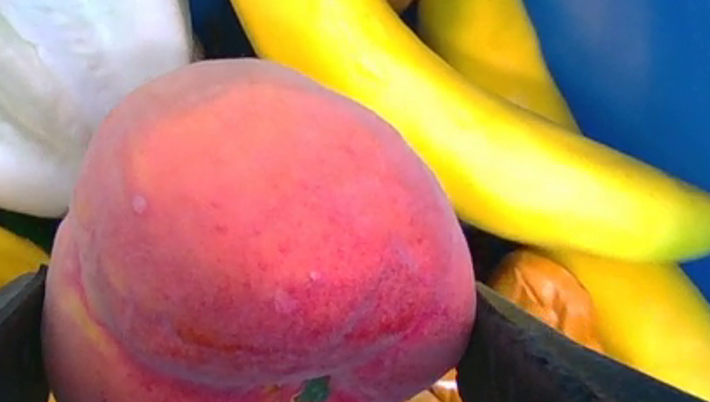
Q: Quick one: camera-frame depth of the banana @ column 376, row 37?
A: 6.9 inches
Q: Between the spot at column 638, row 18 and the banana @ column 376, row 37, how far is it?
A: 2.4 inches
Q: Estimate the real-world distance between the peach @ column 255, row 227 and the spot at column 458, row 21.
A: 5.1 inches
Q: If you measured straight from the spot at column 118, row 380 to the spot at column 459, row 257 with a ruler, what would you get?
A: 2.2 inches
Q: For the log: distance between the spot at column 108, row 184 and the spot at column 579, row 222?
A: 4.8 inches
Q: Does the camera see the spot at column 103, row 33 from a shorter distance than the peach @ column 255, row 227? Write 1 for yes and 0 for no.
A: 0
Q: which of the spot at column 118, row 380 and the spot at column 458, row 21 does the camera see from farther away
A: The spot at column 458, row 21
